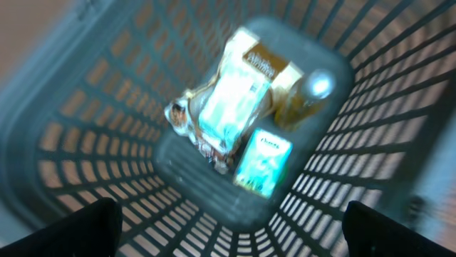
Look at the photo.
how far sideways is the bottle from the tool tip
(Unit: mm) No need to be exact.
89 mm right.

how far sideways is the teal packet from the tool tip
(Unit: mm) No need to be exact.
50 mm right.

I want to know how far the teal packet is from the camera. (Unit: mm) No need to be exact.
About 289 mm.

